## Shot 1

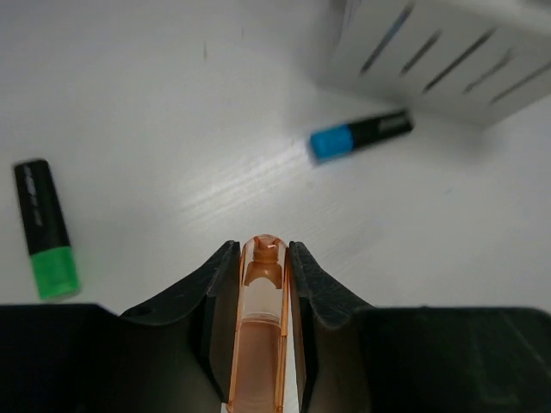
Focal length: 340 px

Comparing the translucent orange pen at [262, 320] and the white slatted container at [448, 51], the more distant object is the white slatted container.
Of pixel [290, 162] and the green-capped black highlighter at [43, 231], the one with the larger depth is pixel [290, 162].
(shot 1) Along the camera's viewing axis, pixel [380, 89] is 12.2 inches out.
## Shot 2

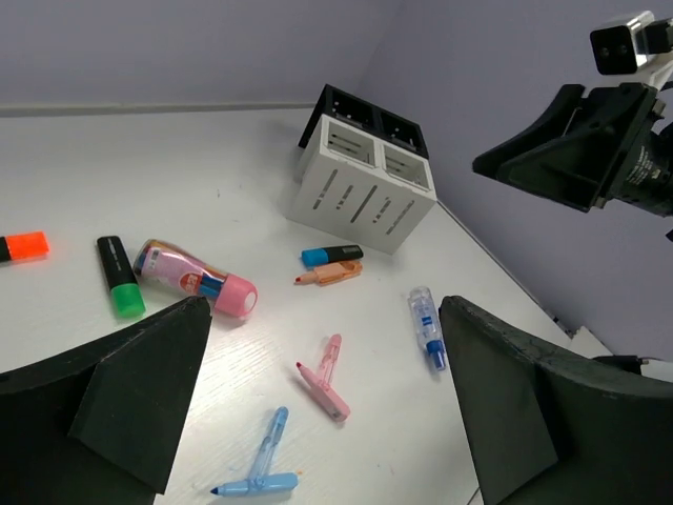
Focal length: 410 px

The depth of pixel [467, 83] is 31.8 inches.
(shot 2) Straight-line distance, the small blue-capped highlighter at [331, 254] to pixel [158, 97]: 15.5 inches.
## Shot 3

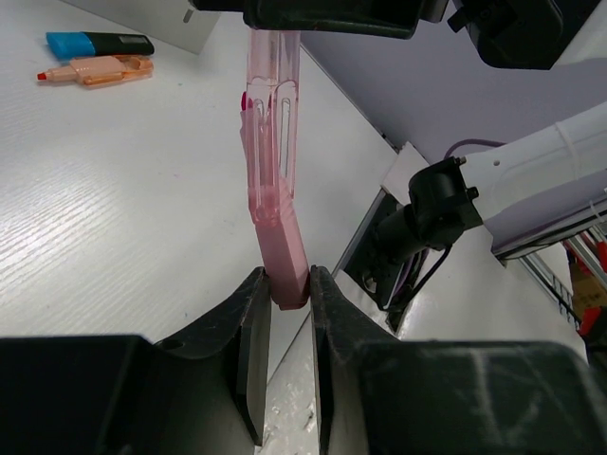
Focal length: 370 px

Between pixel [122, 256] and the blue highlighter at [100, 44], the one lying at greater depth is the blue highlighter at [100, 44].
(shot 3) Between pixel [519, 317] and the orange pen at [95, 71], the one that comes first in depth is the orange pen at [95, 71].
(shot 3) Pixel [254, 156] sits 4.8 inches from the camera.
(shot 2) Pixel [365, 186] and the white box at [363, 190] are 0.3 inches apart.
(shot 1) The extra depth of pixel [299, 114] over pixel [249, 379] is 6.6 inches.
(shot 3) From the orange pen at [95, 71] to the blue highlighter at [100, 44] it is 1.4 inches.
